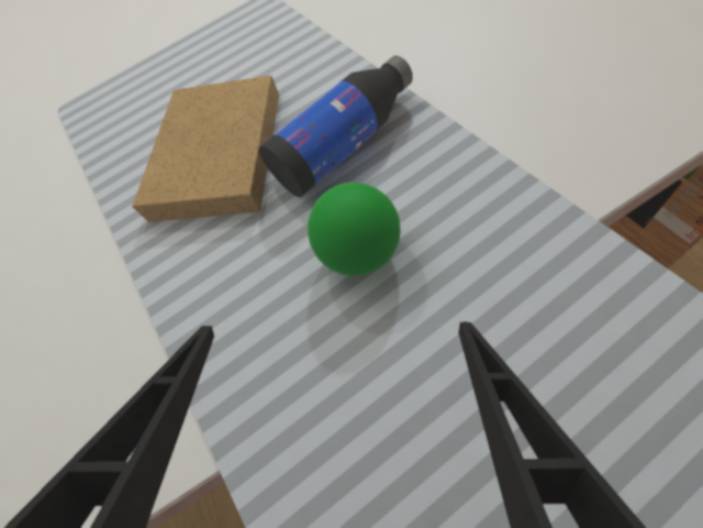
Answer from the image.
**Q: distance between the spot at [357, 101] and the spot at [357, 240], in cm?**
14

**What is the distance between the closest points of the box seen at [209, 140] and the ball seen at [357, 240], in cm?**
7

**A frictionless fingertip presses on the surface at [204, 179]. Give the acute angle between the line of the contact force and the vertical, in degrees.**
0

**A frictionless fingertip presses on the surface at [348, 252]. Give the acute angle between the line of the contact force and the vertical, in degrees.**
61

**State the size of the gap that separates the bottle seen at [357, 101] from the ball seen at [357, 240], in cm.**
3

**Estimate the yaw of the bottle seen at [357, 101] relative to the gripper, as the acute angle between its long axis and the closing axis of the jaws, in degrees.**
45

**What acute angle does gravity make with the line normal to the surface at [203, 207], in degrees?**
90

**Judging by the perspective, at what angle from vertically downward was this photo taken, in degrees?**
31

